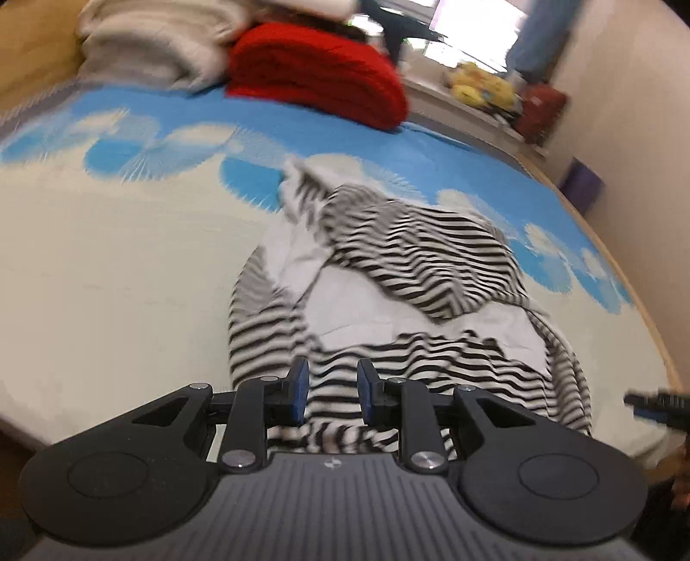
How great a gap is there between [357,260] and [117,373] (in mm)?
323

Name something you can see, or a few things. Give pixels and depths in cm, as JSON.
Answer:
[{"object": "striped garment", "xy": [414, 276], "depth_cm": 42.2}]

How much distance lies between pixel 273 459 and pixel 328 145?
763mm

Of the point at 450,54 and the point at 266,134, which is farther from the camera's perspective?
the point at 450,54

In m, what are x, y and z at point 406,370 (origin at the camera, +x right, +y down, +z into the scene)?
(0.077, 0.087, 0.326)

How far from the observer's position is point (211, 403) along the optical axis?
0.088 m

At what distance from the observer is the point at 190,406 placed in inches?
3.13

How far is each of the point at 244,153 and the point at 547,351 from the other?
0.667 meters

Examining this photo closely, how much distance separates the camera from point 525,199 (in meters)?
0.954

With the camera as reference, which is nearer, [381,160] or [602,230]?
[381,160]

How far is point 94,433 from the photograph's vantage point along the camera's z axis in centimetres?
5.5

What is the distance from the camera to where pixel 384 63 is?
0.826 meters

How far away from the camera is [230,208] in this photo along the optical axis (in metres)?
0.456

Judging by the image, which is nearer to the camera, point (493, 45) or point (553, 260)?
point (553, 260)

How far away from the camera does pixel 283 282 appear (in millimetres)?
383

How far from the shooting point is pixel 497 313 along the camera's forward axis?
465mm

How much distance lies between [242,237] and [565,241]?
3.183ft

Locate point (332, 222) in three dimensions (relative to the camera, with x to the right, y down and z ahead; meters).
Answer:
(-0.003, -0.093, 0.450)
